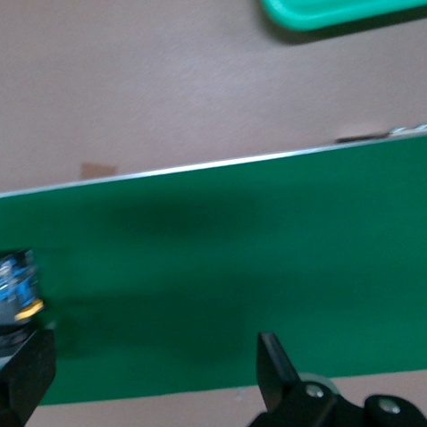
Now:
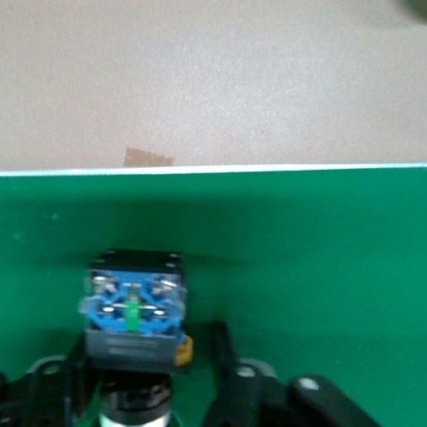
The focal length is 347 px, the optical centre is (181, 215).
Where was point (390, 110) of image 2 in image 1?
[269, 111]
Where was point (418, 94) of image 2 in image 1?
[287, 97]
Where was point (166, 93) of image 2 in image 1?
[104, 119]
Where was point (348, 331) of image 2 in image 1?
[231, 272]
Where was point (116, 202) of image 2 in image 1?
[67, 205]
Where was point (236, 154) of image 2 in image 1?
[161, 157]
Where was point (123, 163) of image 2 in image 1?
[80, 174]
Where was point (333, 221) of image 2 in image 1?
[209, 200]
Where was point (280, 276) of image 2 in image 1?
[181, 241]
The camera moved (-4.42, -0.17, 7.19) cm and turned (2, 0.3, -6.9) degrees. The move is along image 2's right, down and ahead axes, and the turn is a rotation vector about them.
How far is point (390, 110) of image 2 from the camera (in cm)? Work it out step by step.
In image 1: (269, 111)
Lens distortion: small
With the camera's turn undone = (269, 111) rotated by (-2, -0.3, 6.9) degrees = (277, 135)
Disparity in x = 277 - 390 = -113 px
Pixels from centre = 277 - 181 = 96 px
Depth = (focal length * move right - pixels from centre * move ahead) / disparity = (347 * (-4.42) - 96 * 7.19) / (-113) = (-1533.74 - 690.24) / (-113) = -2223.98 / (-113) = 19.7 cm
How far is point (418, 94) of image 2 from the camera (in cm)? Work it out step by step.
In image 1: (287, 97)
Lens distortion: small
With the camera's turn undone = (287, 97) rotated by (-2, -0.3, 6.9) degrees = (296, 124)
Disparity in x = 296 - 418 = -122 px
Pixels from centre = 296 - 181 = 115 px
Depth = (focal length * move right - pixels from centre * move ahead) / disparity = (347 * (-4.42) - 115 * 7.19) / (-122) = (-1533.74 - 826.85) / (-122) = -2360.59 / (-122) = 19.3 cm
